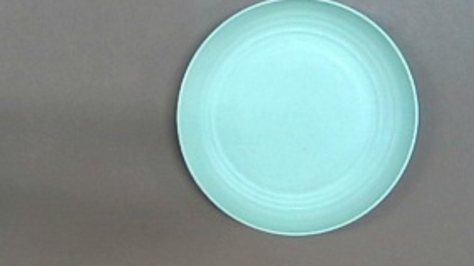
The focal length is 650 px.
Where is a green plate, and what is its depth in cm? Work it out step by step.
Pixel: (297, 112)
Edge pixels: (178, 116), (417, 116)
Size in pixels = 417 - 178 = 239 px
Actual size ≈ 22.3 cm
Distance = focal length · actual size / size in pixels = 650 · 22.3 / 239 = 60.6 cm
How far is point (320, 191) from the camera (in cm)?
63.0
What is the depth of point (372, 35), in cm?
59.2
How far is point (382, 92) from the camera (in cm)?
60.7
